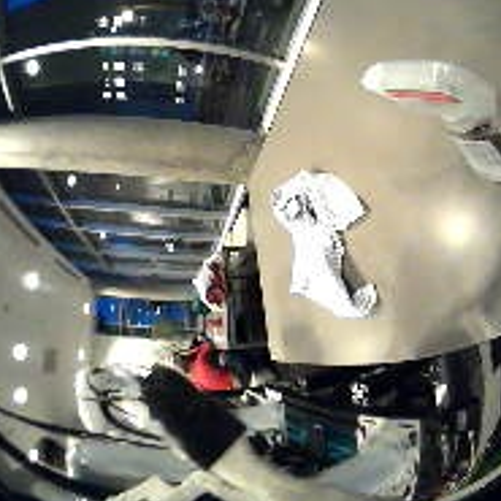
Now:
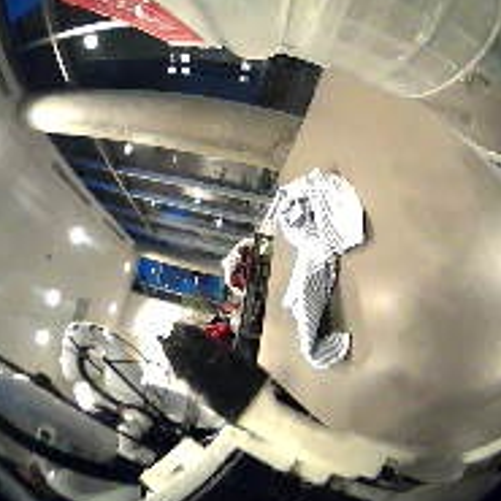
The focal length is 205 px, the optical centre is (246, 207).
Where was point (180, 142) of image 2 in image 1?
[135, 166]
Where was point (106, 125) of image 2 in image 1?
[56, 155]
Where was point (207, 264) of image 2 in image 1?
[169, 290]
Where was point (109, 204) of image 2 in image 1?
[58, 242]
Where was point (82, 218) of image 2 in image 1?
[34, 260]
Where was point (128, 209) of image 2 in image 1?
[79, 245]
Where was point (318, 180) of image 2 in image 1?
[308, 178]
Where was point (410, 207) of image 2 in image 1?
[393, 182]
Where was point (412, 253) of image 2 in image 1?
[403, 210]
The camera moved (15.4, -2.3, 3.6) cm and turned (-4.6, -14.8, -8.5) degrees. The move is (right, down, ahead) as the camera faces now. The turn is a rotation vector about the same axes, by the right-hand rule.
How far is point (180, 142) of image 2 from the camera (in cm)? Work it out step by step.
Match in image 1: (135, 166)
Lens distortion: too large to triangulate
Depth by eye ≈ 193.6 cm
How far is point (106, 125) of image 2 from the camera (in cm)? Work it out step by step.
Match in image 1: (56, 155)
Lens distortion: too large to triangulate
Depth by eye ≈ 182.8 cm
